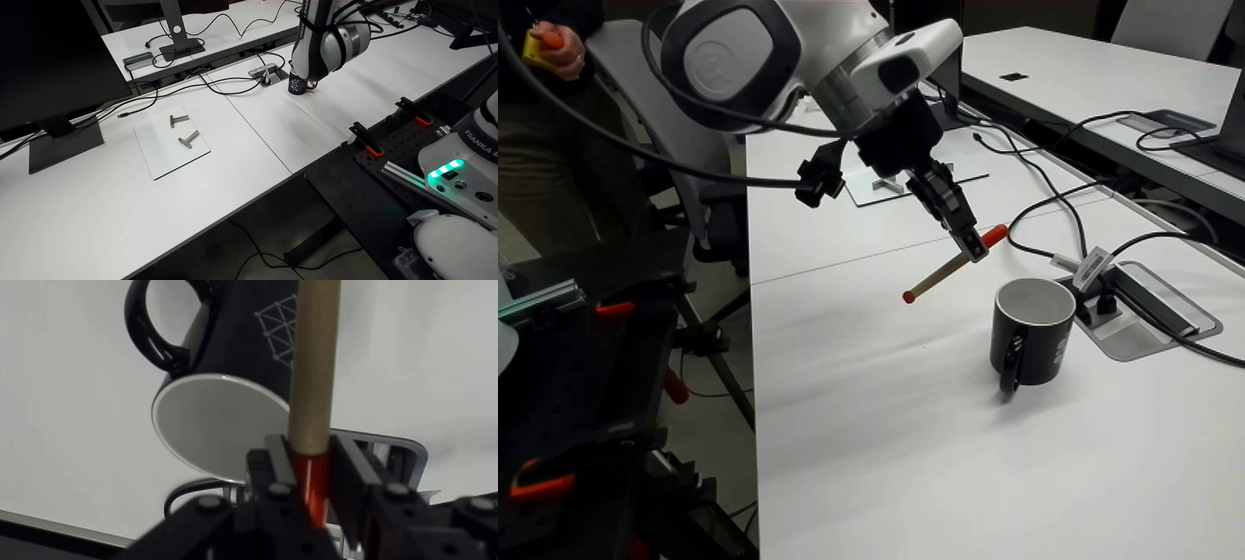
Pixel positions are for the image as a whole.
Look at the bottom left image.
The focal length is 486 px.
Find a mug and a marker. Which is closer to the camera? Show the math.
Mug: pixel (239, 332), depth ≈ 24.2 cm
Marker: pixel (318, 320), depth ≈ 14.9 cm
Comparison: 14.9 < 24.2
Closer: marker
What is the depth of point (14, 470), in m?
0.55
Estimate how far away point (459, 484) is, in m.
0.37
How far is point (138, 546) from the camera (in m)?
0.10
